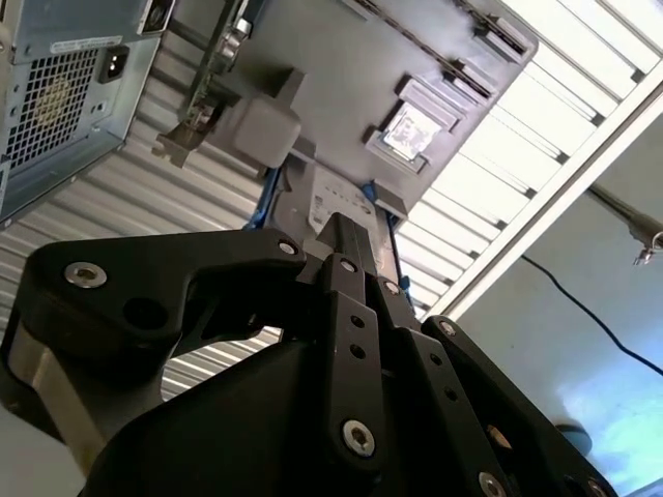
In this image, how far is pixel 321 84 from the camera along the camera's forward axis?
12.66 inches

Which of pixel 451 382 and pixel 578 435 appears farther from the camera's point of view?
pixel 578 435

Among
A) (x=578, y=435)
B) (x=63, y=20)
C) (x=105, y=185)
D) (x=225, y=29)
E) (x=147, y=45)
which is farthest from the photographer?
(x=578, y=435)

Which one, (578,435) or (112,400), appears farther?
(578,435)

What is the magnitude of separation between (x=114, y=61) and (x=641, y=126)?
1.378 ft

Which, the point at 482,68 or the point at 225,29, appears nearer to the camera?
the point at 225,29

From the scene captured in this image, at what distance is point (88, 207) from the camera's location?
0.387 m

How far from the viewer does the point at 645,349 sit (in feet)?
4.937

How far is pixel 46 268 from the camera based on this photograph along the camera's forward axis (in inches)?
2.63

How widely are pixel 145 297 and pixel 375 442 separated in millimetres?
46

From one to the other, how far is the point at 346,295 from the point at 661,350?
6.253 feet

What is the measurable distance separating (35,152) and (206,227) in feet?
0.547

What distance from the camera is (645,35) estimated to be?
0.310m

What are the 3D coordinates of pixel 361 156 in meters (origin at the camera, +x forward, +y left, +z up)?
(0.352, -0.026, 0.078)

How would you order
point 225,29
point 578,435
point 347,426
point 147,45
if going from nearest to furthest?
point 347,426
point 225,29
point 147,45
point 578,435

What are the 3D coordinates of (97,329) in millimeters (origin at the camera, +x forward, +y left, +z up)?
(63, 36, -13)

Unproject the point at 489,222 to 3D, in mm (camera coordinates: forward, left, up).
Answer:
(396, -154, 25)

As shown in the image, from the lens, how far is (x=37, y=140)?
0.242m

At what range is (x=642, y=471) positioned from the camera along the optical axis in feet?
6.590

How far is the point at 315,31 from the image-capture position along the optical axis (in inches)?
11.89

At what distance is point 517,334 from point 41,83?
5.228 ft

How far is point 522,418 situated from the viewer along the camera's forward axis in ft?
0.291

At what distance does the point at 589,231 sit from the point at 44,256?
56.98 inches
